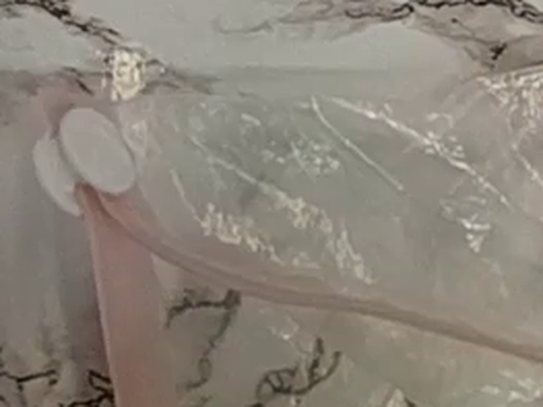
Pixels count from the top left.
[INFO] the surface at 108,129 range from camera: 15.3 cm
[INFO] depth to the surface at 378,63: 17.9 cm
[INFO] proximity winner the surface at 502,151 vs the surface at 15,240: The surface at 15,240
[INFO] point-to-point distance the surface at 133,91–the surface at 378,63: 6.4 cm
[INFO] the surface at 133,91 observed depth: 15.7 cm
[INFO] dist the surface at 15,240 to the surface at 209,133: 4.9 cm
